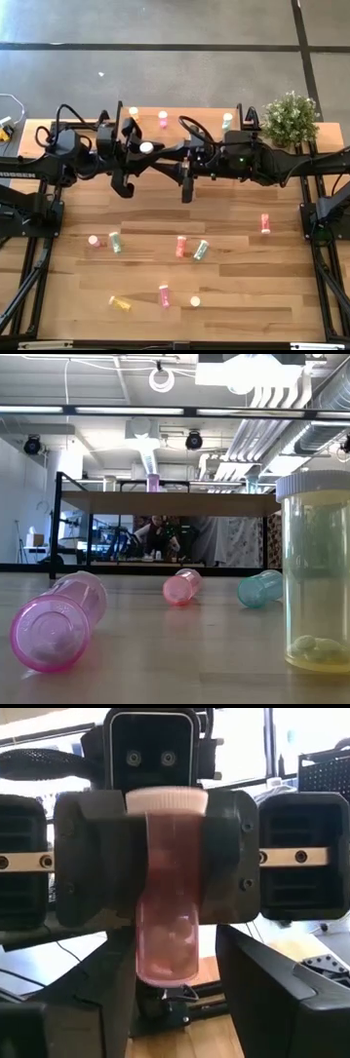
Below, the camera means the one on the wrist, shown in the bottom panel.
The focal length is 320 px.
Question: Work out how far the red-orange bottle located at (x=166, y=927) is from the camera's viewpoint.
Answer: 117 millimetres

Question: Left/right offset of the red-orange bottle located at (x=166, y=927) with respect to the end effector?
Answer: left 5 millimetres

